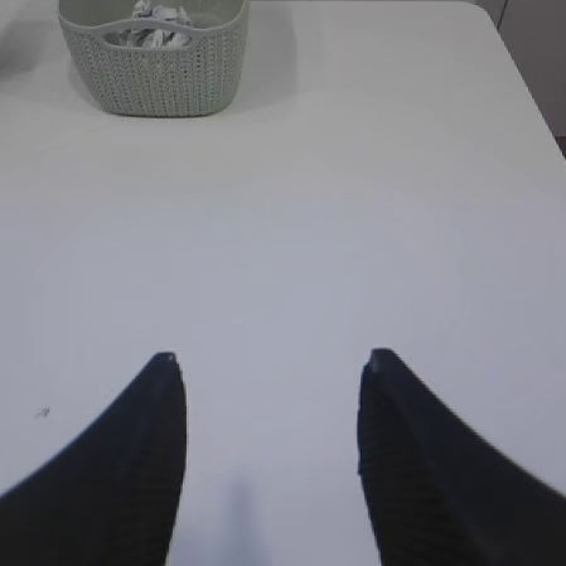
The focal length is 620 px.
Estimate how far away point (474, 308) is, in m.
0.417
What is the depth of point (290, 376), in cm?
38.0
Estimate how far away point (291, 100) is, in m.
0.571
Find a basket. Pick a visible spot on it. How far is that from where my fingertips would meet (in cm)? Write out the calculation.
Where the fingertips would meet: pixel (268, 369), depth ≈ 12.1 cm
Basket: pixel (199, 54), depth ≈ 48.9 cm
Ahead = object depth - fingertip depth = 48.9 - 12.1 = 36.8 cm
Right of the fingertips ≈ -5.8 cm
Down from the fingertips ≈ -17.1 cm
Straight-line distance = sqrt(ahead^2 + right^2 + down^2) = sqrt(36.8^2 + (-5.8)^2 + (-17.1)^2) = 41.0 cm
